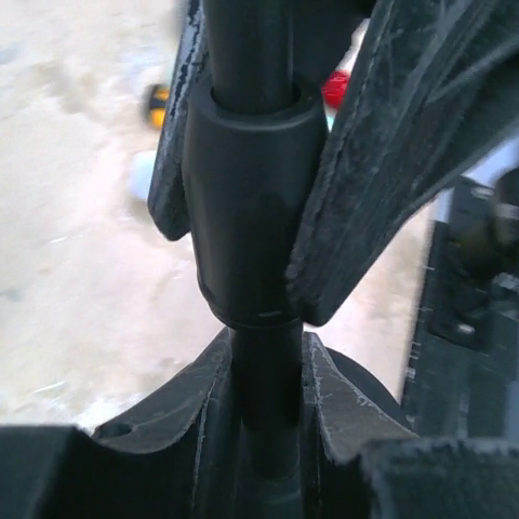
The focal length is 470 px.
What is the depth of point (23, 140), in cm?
38.5
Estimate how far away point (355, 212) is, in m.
0.068
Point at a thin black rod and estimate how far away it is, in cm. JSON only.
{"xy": [248, 24], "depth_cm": 6.2}
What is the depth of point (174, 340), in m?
0.375
